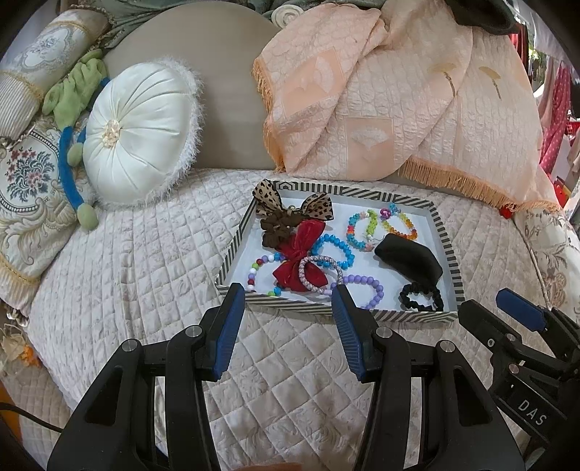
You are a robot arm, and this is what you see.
Has the spot at x=274, y=71 got more than 0.3 m of space between it and the camera? Write 1 for yes and 0 for no.
1

closest to cam between the spot at x=377, y=278 and the spot at x=294, y=141?
the spot at x=377, y=278

the depth at the spot at x=191, y=100?
roughly 0.389 m

How far is the spot at x=127, y=85 from me, looking through this camera?
roughly 0.324 m

camera to the spot at x=326, y=111 distance pls
roughly 0.379 m

What distance separates the spot at x=266, y=88 from the camera?
roughly 0.401 m

